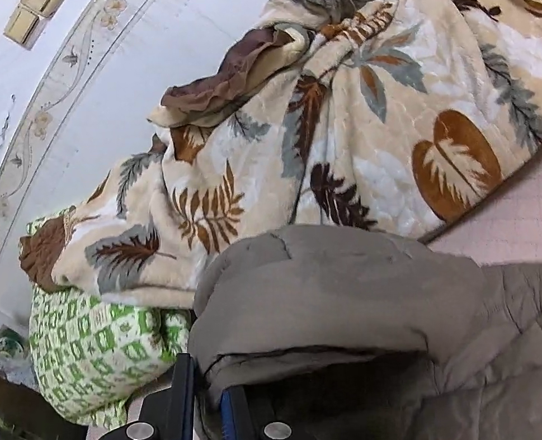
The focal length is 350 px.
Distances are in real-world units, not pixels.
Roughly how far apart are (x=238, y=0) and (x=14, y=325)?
108.1 cm

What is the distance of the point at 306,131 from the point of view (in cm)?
40.9

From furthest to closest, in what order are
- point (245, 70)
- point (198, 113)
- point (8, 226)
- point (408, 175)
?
point (8, 226), point (198, 113), point (245, 70), point (408, 175)

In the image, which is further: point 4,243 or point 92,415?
point 4,243

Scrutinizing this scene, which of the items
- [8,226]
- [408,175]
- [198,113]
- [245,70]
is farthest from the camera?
[8,226]

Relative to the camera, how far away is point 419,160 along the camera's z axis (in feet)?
1.23

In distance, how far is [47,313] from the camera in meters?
0.59

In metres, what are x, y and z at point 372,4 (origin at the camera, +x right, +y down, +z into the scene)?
(0.170, -0.330, 0.435)

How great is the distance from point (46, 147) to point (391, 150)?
2.323ft

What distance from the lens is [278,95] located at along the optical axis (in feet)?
1.44

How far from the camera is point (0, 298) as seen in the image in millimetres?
840

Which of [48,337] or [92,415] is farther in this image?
[92,415]

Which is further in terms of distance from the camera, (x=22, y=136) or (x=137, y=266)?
(x=22, y=136)

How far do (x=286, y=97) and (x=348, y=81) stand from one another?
8.4 cm

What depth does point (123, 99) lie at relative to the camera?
2.051ft

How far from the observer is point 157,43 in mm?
574

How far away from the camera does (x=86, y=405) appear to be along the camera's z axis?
57.0 centimetres

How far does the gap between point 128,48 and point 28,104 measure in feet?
0.88

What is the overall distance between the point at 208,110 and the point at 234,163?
0.10 metres

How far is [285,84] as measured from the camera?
1.446 feet

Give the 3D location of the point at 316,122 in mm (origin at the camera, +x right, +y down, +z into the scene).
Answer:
(59, -120, 410)

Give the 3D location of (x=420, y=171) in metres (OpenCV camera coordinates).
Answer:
(0.178, -0.061, 0.377)

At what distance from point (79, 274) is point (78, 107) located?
376mm
